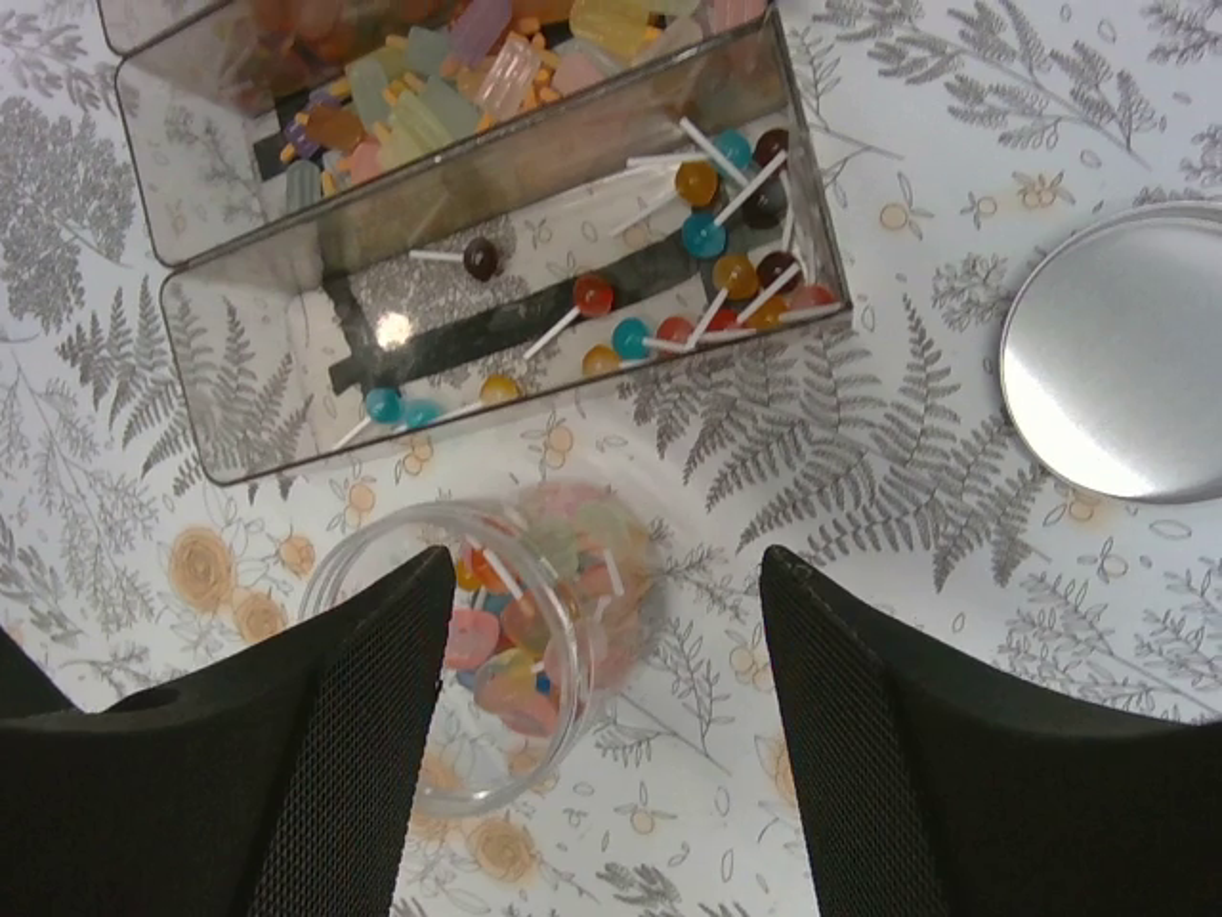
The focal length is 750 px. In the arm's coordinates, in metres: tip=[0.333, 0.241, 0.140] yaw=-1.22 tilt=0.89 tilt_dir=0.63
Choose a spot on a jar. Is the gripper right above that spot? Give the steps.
Jar: pixel (554, 591)
Where the gripper would land: (722, 510)
Gap right in the image ≈ -0.027 m
Gap up in the image ≈ -0.015 m
Image right, in the arm's axes = (cos(yaw), sin(yaw)) = (cos(-1.22), sin(-1.22)) = (0.344, -0.939)
Image up, in the arm's axes = (-sin(yaw), cos(yaw)) = (0.939, 0.344)
Move = gap right × image right + gap up × image up = -0.027 × (0.344, -0.939) + (-0.015) × (0.939, 0.344) = (-0.023, 0.020) m
Target = tip + move = (0.333, 0.241) + (-0.023, 0.020) = (0.310, 0.261) m
Length of the move = √((-0.023)² + 0.020²) = 0.030 m
Lined up (within 0.02 m)? 0.030 ≥ 0.02, so no
